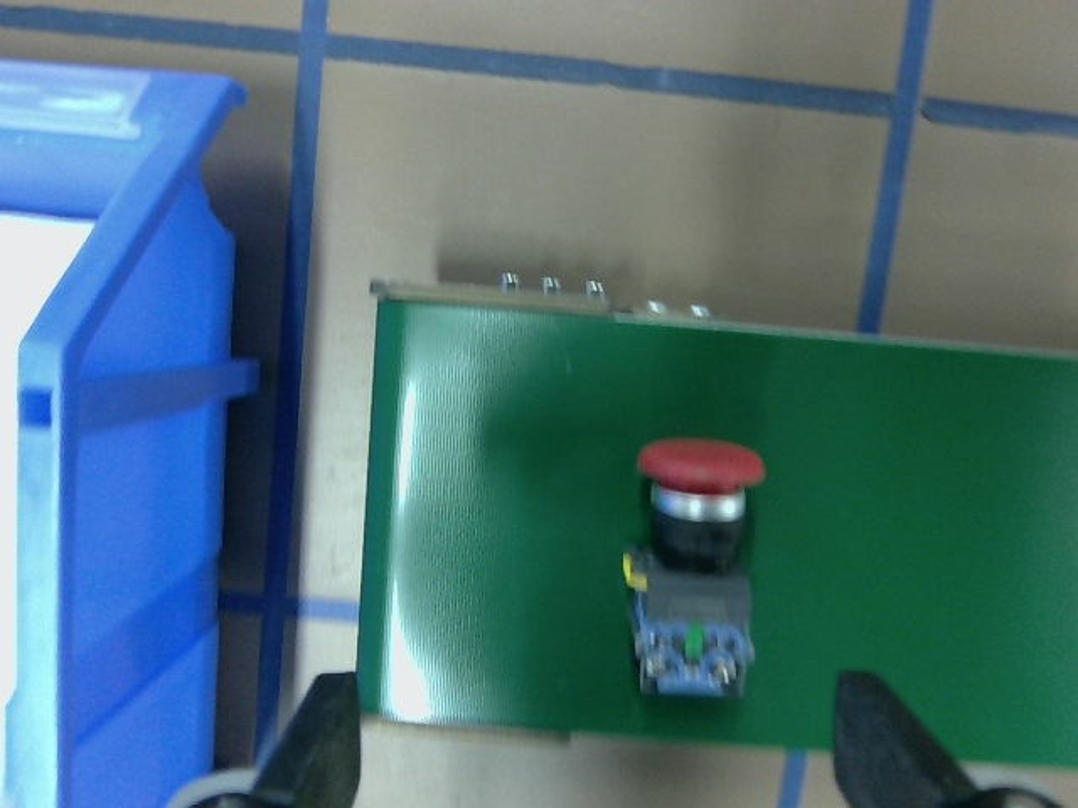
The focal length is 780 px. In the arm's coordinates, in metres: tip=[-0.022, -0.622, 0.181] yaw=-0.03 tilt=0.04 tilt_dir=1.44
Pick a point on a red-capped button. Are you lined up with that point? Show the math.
Red-capped button: at (683, 463)
Where the gripper would land: (581, 549)
Gap right in the image ~ 0.034 m
Gap up in the image ~ 0.030 m
Image right, in the arm's axes = (cos(yaw), sin(yaw)) = (cos(-0.03), sin(-0.03)) = (1.000, -0.030)
Image up, in the arm's axes = (-sin(yaw), cos(yaw)) = (0.030, 1.000)
Move = gap right * image right + gap up * image up = 0.034 * (1.000, -0.030) + 0.030 * (0.030, 1.000) = (0.035, 0.029) m
Target = tip + move = (-0.022, -0.622) + (0.035, 0.029) = (0.013, -0.593) m
Distance to move = sqrt(0.035**2 + 0.029**2) = 0.045 m
Lined up (within 0.02 m)? 0.045 >= 0.02, so no
